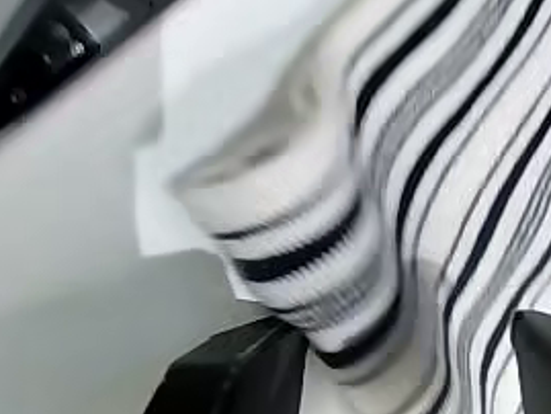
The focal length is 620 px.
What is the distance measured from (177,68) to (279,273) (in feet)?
0.102

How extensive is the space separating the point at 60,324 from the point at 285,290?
29mm

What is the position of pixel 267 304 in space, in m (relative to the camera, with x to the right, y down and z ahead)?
(-0.001, 0.014, 0.093)

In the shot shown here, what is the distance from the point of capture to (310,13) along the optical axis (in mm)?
103

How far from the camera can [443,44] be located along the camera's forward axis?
0.115 m

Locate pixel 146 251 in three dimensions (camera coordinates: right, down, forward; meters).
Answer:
(-0.017, 0.006, 0.092)

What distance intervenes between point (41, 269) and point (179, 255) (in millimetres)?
17

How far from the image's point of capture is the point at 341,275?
93 mm

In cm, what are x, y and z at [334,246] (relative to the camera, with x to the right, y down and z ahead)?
(0.9, 0.6, 9.3)

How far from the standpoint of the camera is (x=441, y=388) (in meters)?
0.109

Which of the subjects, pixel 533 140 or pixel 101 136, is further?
pixel 533 140

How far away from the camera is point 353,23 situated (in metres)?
0.105

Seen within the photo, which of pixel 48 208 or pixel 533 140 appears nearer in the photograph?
pixel 48 208

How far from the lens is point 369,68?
0.341 ft

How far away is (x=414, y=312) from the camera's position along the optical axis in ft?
0.350

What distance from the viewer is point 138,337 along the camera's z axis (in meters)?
0.091

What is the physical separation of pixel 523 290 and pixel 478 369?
0.022 m

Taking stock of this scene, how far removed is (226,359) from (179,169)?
0.030m

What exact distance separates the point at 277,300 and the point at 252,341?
0.044 feet

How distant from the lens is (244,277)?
93 mm
